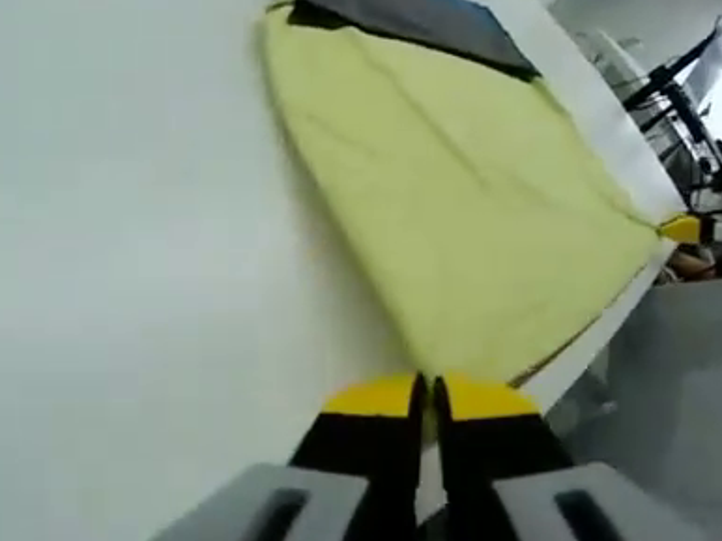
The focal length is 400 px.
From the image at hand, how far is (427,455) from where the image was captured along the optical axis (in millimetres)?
147

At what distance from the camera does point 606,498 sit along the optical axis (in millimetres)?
51

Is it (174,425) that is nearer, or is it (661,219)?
(174,425)

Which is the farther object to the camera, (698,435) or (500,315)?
(698,435)

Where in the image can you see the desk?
(53,182)

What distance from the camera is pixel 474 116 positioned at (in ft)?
0.835

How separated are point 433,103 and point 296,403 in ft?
0.649

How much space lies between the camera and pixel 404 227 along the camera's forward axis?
0.575 feet

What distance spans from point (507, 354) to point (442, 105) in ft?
0.544

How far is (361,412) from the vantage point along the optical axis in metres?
0.095

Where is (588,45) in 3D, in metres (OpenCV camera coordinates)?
(1.835, -1.815, 2.447)

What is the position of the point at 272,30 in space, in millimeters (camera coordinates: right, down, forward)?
(-58, -138, 199)

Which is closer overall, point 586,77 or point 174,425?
point 174,425

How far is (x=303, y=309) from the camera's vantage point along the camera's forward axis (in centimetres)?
15.1

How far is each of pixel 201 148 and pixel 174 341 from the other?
8.1cm

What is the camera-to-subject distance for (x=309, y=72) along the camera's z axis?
19.5 cm

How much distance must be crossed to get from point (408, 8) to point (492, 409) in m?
0.338

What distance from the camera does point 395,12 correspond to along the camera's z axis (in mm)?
278
